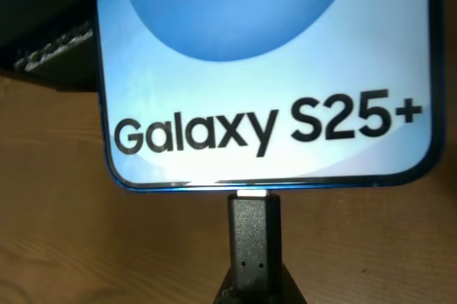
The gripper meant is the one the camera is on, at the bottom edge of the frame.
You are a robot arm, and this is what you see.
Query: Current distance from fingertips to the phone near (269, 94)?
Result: 60 millimeters
